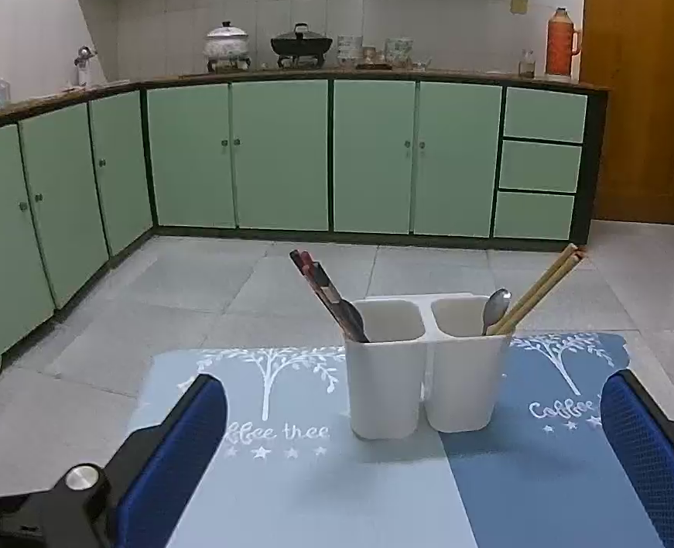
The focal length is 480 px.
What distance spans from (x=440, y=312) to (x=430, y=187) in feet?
5.452

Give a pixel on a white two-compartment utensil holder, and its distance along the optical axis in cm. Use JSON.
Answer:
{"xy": [425, 372], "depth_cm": 41.6}

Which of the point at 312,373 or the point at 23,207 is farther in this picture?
the point at 23,207

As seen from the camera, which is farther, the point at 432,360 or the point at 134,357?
the point at 134,357

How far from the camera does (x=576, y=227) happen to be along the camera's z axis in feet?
6.470

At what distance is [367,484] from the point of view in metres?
0.396

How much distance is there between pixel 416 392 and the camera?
1.386ft

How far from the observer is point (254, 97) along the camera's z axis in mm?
1976

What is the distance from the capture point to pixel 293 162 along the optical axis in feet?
6.820

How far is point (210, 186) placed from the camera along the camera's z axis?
2.201 meters

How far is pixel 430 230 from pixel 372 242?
274mm

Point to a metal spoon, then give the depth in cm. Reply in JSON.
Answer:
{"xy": [497, 307], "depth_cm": 43.0}

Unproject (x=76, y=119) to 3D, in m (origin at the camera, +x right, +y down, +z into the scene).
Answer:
(-1.052, -0.572, 1.598)

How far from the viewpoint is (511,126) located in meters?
1.831

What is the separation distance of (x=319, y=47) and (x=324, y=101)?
355 mm

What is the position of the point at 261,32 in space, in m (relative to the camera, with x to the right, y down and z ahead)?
(-0.453, -1.291, 2.328)

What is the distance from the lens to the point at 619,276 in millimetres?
1795

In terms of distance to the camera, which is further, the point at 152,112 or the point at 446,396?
the point at 152,112

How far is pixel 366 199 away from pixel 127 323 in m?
1.146
